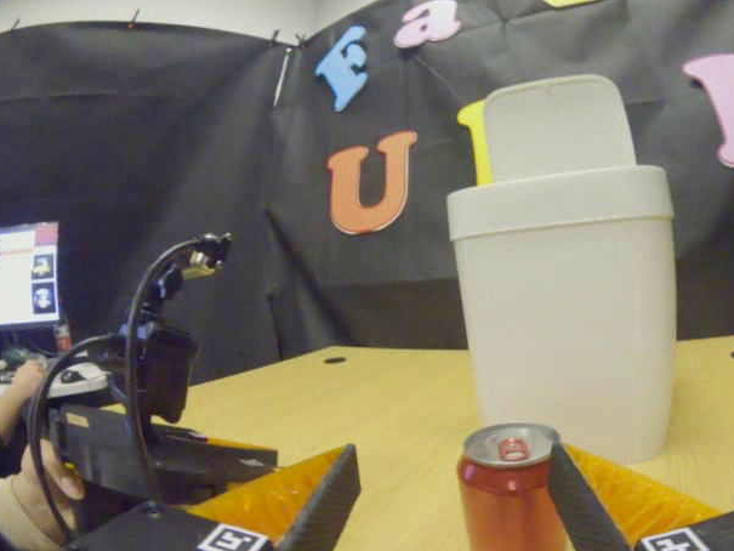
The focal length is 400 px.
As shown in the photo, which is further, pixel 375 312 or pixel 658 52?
pixel 375 312

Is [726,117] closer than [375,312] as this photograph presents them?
Yes

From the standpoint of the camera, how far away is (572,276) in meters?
0.269

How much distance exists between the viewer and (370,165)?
1054mm

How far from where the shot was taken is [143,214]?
1.154m

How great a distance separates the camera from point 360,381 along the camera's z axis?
0.726 metres

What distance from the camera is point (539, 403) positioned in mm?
296

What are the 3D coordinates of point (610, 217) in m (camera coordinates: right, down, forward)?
(0.179, -0.051, 0.246)

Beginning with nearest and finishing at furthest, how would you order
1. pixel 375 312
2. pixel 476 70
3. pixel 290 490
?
1. pixel 290 490
2. pixel 476 70
3. pixel 375 312

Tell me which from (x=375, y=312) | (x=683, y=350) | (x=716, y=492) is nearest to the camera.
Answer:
(x=716, y=492)

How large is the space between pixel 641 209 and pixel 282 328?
1192 mm

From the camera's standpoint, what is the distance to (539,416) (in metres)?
0.298

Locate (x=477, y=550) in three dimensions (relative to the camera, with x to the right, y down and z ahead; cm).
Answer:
(5.6, 19.9, 18.1)

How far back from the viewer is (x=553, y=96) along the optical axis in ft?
1.334

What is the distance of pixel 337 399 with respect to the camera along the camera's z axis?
0.632m

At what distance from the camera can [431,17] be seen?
92.3 cm

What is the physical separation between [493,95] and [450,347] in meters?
0.666

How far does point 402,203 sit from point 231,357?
2.397 feet

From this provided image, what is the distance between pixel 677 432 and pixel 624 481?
31.3 centimetres

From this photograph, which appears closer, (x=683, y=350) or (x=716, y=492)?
(x=716, y=492)

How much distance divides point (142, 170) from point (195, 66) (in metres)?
0.465

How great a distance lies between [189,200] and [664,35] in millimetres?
1412

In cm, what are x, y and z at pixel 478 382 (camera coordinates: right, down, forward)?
(10.0, 11.3, 33.5)
